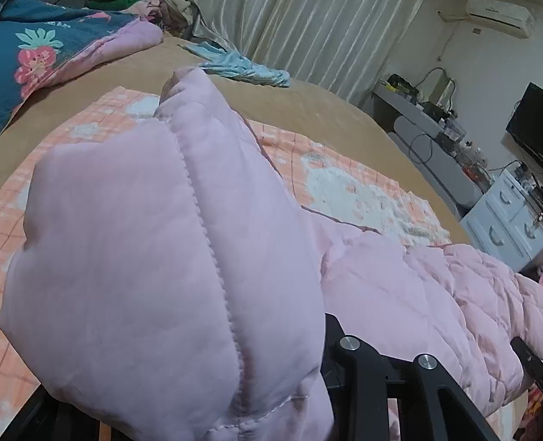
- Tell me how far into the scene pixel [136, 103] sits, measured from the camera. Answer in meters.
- 0.495m
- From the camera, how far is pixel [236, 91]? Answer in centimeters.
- 80.7cm
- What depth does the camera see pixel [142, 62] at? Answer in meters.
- 0.764m
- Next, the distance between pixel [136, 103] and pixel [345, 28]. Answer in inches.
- 99.1in
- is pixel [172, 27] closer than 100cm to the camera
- no
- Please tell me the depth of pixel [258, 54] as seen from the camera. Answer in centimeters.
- 224.6cm
